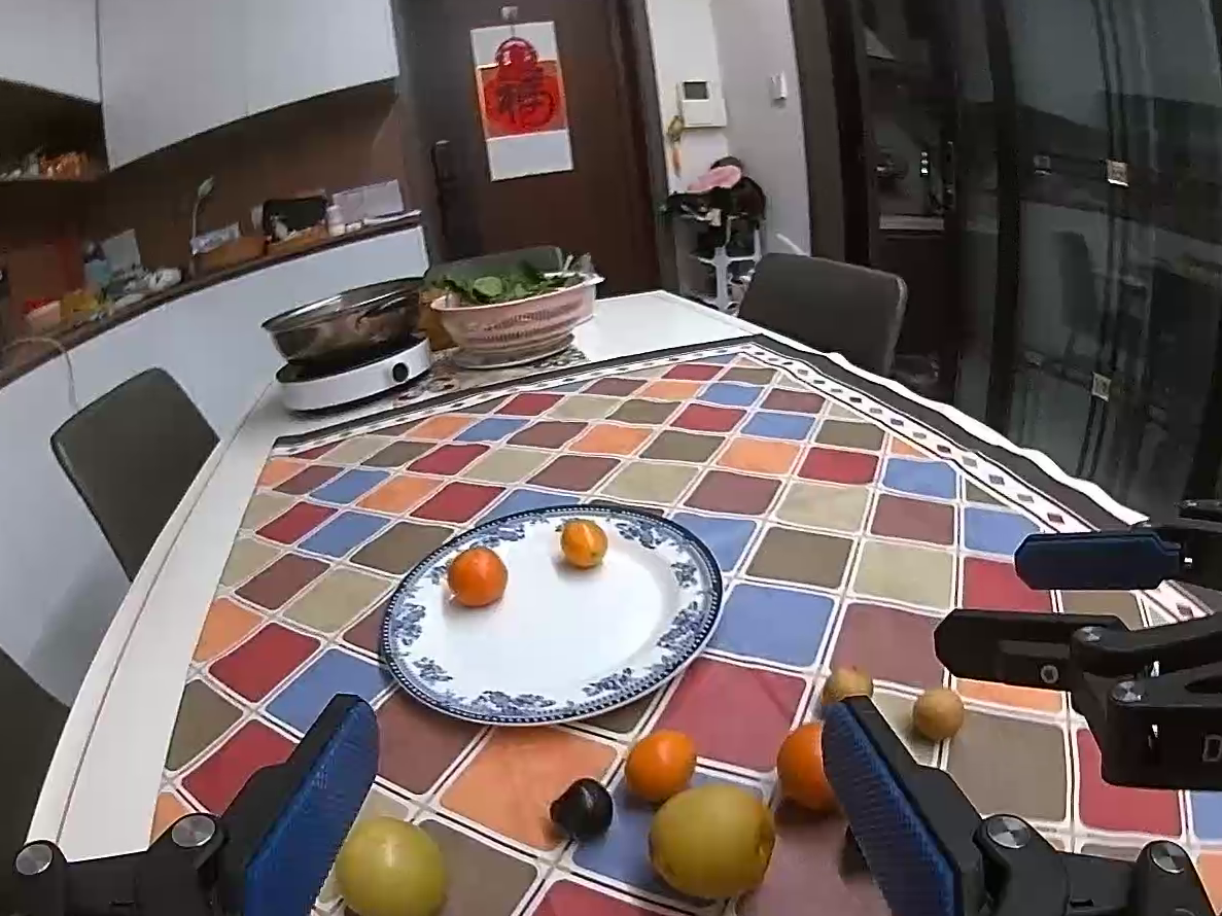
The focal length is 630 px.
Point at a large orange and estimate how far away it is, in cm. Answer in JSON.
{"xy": [804, 783], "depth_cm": 24.5}
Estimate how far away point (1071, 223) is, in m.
1.023
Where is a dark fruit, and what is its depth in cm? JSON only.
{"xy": [582, 811], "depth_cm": 25.4}
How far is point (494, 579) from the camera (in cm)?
41.2
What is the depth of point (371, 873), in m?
0.215
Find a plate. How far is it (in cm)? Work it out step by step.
Position in the image: (575, 643)
Edges: (381, 639), (720, 591)
Apparent size = √((720 - 381)² + (639 - 591)²) = 342 px
Real size ≈ 21.6 cm
Depth = focal length · real size / apparent size = 630 · 21.6 / 342 = 39.8 cm
